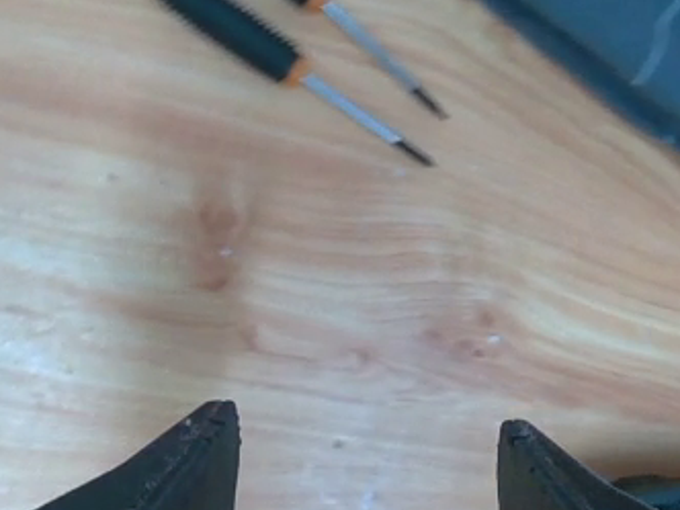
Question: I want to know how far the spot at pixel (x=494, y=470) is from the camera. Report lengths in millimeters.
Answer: approx. 262 millimeters

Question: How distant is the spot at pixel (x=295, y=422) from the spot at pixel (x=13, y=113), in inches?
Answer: approx. 5 inches

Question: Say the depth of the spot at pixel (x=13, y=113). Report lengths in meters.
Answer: approx. 0.23 meters

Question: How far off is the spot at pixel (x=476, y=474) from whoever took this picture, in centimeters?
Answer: approx. 26 centimeters

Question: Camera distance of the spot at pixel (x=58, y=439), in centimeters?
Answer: approx. 23 centimeters

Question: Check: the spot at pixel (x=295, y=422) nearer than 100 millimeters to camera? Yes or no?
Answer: no

